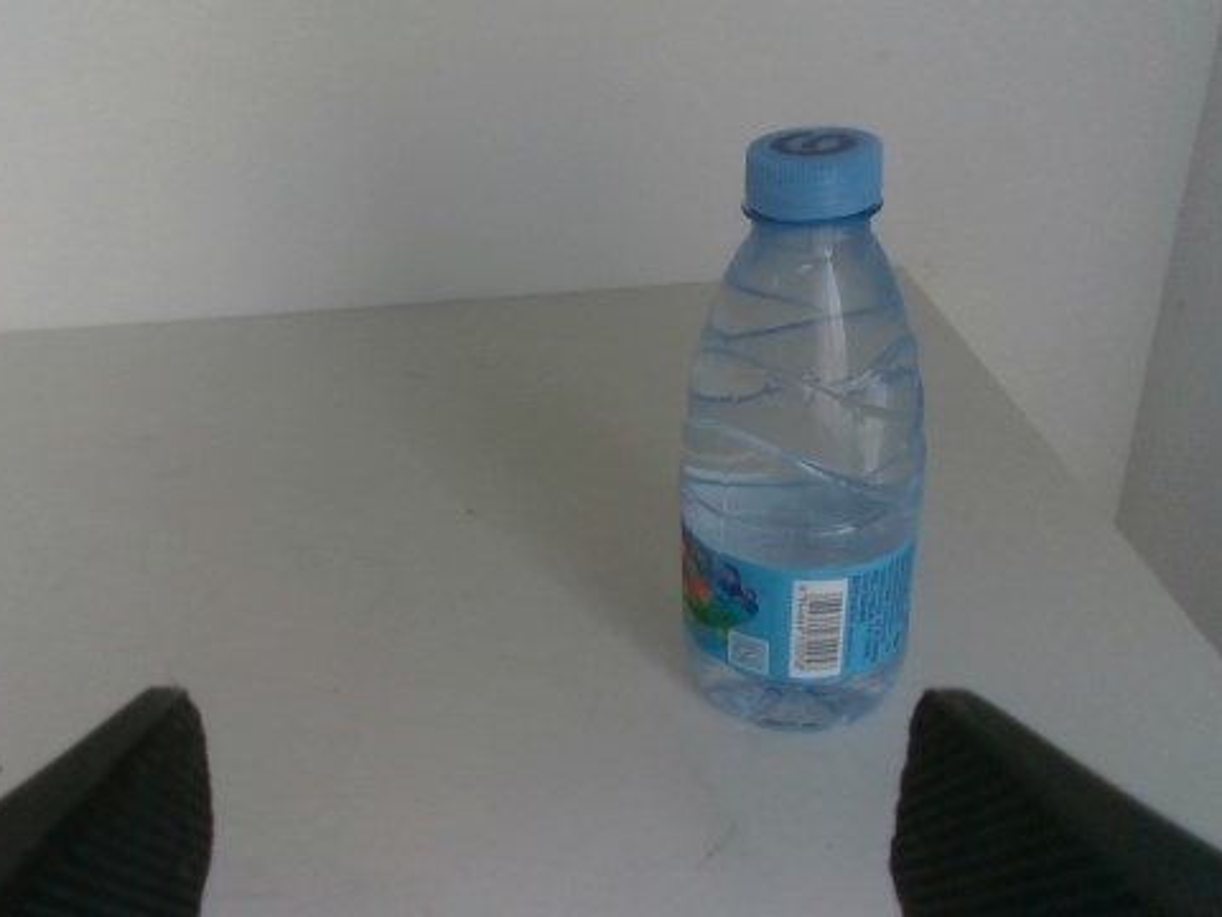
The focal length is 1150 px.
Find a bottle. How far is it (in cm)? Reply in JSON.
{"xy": [805, 436], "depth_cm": 29.7}
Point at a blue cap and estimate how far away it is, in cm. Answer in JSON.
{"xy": [810, 164], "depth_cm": 26.6}
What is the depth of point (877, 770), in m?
0.332
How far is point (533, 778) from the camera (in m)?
0.337
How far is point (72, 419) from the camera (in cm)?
55.2
